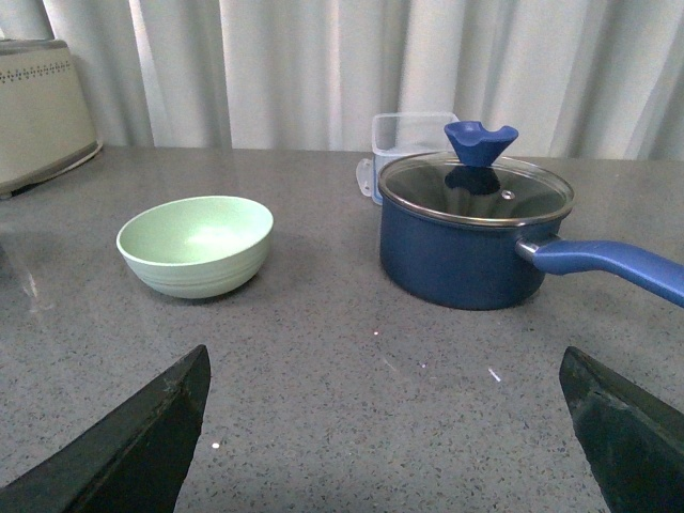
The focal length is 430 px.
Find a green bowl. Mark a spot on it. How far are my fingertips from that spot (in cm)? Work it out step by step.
Where the fingertips would meet: pixel (376, 357), depth ≈ 10.0 cm
Green bowl: pixel (193, 248), depth ≈ 44.1 cm
Forward = object depth − fingertip depth = 44.1 − 10.0 = 34.1 cm
Right of the fingertips ≈ -16.2 cm
Down from the fingertips ≈ -3.6 cm
Total distance = √(forward² + right² + down²) = √(34.1² + (-16.2)² + (-3.6)²) = 37.9 cm
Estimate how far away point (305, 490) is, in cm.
23.5
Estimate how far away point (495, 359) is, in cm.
32.2
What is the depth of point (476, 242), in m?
0.332
